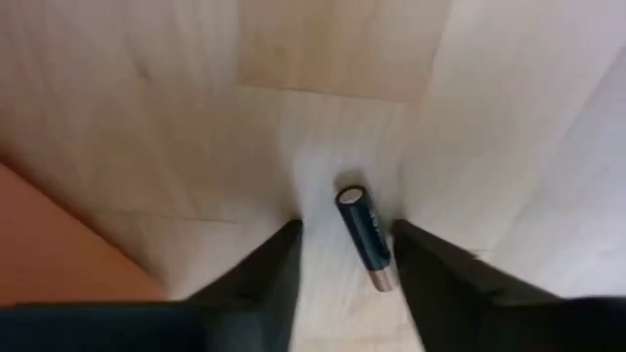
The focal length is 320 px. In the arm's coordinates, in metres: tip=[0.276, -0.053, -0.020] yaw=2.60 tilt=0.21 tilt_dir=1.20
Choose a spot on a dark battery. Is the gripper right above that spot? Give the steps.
Dark battery: pixel (364, 238)
Where the gripper would land: (344, 231)
Offset right in the picture: about 0.002 m
Offset up in the picture: about 0.015 m, ignoring height (the point only appears below the landing spot because of the viewpoint)
Picture right, in the arm's axes = (cos(yaw), sin(yaw)) = (cos(2.60), sin(2.60)) = (-0.857, 0.516)
Picture up, in the arm's axes = (-sin(yaw), cos(yaw)) = (-0.516, -0.857)
Move = offset right * picture right + offset up * picture up = 0.002 * (-0.857, 0.516) + 0.015 * (-0.516, -0.857) = (-0.009, -0.012) m
Target = tip + move = (0.276, -0.053) + (-0.009, -0.012) = (0.267, -0.065) m
Length of the move = sqrt((-0.009)^2 + (-0.012)^2) = 0.015 m
Lined up (within 0.02 m)? 0.015 < 0.02, so yes
